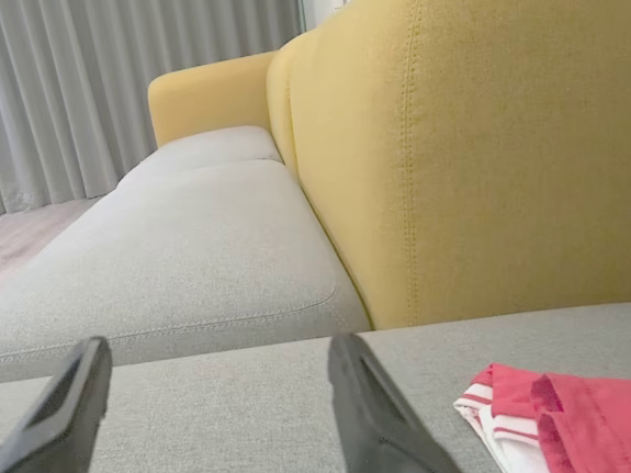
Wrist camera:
Depth reading at the spot at pixel column 171, row 276 (meters)?
Answer: 0.684
Depth reading at the spot at pixel column 215, row 420 (meters)?
Answer: 0.328
Depth reading at the spot at pixel column 595, row 213 (meters)?
Answer: 0.555
Depth reading at the spot at pixel column 312, row 223 (meters)?
Answer: 0.948
